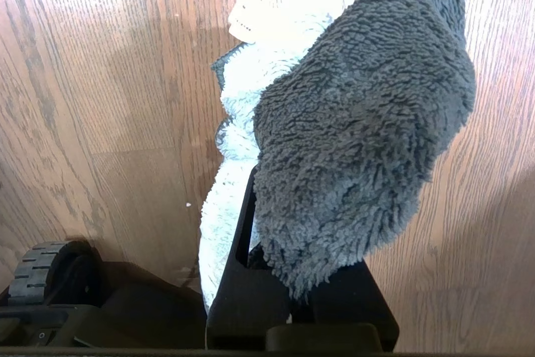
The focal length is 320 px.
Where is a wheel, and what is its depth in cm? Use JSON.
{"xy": [56, 273], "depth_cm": 44.6}
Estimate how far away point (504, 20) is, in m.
0.410
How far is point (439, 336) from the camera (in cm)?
64.1
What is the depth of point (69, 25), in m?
0.406
